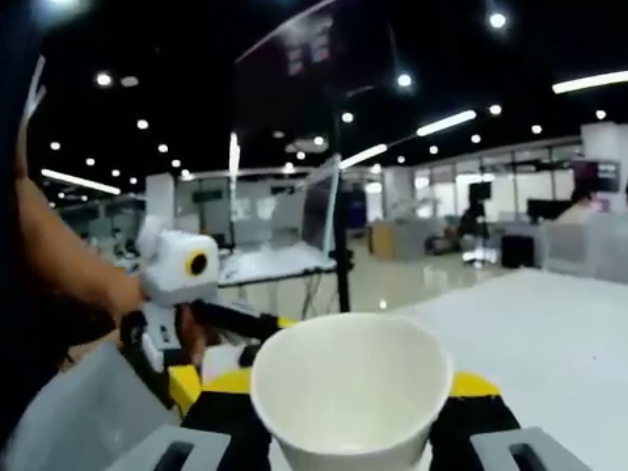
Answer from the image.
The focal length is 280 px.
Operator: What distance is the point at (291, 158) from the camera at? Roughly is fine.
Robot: approximately 646cm
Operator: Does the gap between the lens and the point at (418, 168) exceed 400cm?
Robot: yes
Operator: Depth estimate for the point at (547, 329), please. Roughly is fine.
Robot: approximately 41cm
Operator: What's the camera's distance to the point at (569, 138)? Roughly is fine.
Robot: approximately 336cm
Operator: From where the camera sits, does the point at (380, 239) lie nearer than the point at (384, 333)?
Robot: no
